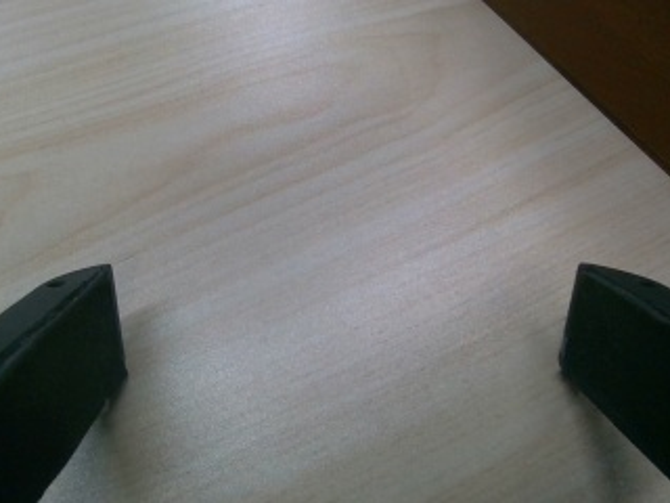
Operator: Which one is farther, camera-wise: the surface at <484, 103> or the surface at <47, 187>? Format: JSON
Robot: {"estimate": "surface at <484, 103>"}
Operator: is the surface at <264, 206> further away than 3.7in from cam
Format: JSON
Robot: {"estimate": true}
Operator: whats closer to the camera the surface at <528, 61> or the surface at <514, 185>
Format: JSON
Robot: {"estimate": "surface at <514, 185>"}
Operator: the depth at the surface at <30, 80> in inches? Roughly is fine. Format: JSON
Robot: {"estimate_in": 5}
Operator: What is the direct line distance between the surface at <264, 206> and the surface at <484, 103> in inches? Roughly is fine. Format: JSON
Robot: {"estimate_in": 3}
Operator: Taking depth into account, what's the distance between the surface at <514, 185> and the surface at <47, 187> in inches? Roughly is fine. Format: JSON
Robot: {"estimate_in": 5}
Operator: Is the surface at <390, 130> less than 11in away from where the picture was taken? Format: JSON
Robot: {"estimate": true}
